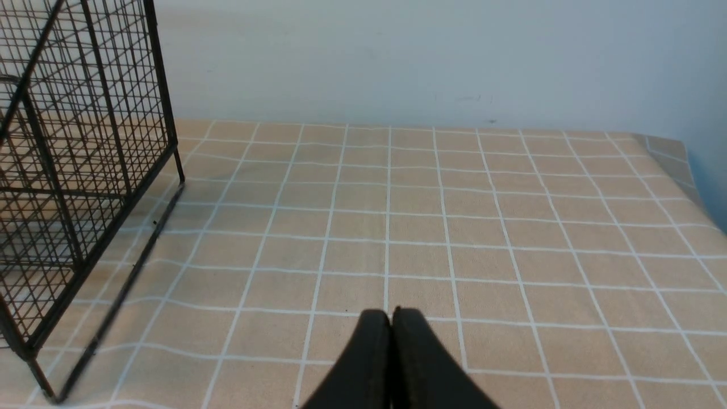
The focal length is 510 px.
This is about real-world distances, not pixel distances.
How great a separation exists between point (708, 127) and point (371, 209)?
0.444m

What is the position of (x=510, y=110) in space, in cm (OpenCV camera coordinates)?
(16.4, -12.5, 62.3)

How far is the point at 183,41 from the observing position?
1.944 feet

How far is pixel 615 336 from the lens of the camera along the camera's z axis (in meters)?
0.353

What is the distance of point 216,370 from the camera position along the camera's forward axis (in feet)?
1.049

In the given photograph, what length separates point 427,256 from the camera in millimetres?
416

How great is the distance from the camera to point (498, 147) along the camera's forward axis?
0.579 m

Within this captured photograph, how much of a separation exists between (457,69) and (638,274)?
1.005ft

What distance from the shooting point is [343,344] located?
1.113ft

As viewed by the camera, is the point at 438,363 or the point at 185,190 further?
the point at 185,190

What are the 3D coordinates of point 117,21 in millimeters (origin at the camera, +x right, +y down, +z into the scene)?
(-270, -202, 544)

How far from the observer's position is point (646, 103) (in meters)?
0.609

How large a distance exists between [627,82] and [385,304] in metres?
0.422

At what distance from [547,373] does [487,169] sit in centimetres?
25.9

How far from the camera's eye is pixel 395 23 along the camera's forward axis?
1.867 ft

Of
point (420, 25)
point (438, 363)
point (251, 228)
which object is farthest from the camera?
point (420, 25)

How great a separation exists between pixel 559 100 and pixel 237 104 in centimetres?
38.8

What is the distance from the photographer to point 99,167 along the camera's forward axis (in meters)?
0.484

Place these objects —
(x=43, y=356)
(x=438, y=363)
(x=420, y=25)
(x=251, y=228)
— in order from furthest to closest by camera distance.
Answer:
(x=420, y=25) > (x=251, y=228) > (x=43, y=356) > (x=438, y=363)

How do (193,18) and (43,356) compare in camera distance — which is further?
(193,18)

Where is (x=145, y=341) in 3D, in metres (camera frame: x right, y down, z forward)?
(-0.148, 0.083, 0.336)

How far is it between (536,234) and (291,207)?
219mm

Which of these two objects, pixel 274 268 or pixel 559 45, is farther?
pixel 559 45
